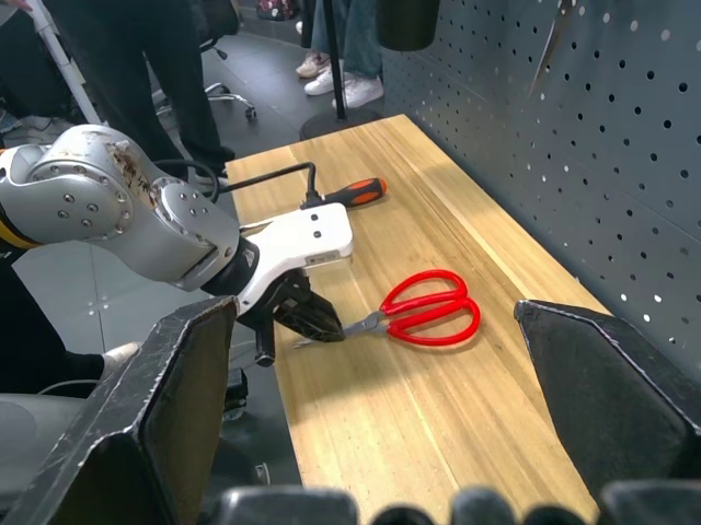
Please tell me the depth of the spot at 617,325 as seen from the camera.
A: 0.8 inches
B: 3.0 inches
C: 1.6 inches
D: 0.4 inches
B

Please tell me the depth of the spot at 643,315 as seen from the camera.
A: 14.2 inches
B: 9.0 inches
A

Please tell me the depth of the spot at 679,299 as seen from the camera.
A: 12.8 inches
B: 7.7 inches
A

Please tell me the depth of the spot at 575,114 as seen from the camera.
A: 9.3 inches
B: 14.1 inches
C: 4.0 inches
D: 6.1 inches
B

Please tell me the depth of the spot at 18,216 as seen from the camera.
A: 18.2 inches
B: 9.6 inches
B

